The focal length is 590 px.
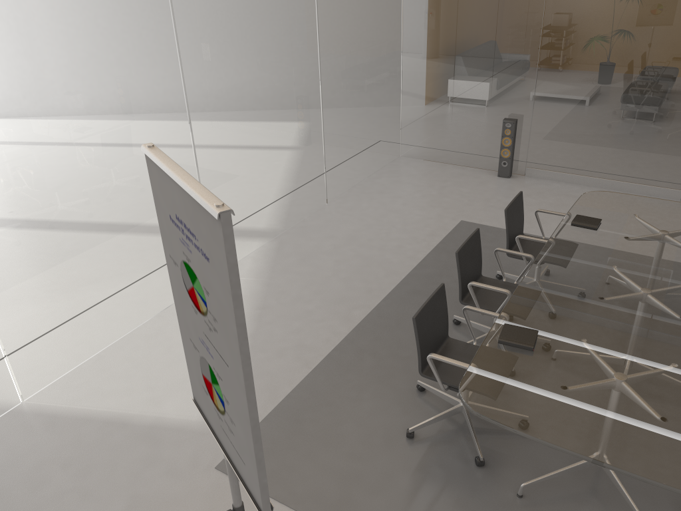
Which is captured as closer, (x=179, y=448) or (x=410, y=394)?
(x=179, y=448)

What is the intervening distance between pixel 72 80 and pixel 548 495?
12.2 ft

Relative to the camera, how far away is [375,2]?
6.66 m

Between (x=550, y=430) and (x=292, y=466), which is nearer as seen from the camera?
(x=550, y=430)

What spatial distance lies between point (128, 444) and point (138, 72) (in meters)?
2.50

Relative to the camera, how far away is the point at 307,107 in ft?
19.6

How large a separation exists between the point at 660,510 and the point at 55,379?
3.82 m

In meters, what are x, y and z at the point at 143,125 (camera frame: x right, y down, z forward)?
(-1.43, -0.94, 4.29)

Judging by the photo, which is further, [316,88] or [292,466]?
[316,88]

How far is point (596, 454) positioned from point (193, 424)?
236cm

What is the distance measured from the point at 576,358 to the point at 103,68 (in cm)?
341

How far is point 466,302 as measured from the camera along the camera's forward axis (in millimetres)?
4033

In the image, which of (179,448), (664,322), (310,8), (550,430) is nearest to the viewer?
(550,430)

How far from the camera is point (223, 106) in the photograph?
4951 millimetres

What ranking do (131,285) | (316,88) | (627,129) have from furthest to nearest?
(627,129), (316,88), (131,285)

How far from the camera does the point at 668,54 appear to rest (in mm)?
5950

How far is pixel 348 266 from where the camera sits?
5.42 meters

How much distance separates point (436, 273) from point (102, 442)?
118 inches

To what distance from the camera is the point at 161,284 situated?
4.79 m

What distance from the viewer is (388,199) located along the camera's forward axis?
6.76 meters

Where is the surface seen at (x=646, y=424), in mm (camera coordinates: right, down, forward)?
(1340, 740, 2587)

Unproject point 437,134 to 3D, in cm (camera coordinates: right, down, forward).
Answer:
(126, -158, 767)

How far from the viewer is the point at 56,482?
3.33m
